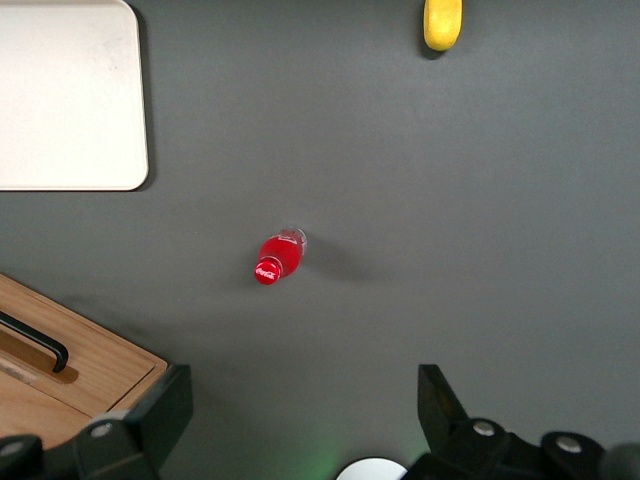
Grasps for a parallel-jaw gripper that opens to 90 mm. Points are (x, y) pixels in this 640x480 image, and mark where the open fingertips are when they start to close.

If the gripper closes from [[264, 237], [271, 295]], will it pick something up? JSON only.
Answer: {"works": true}

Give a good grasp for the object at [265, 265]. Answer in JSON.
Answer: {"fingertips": [[253, 247], [293, 283]]}

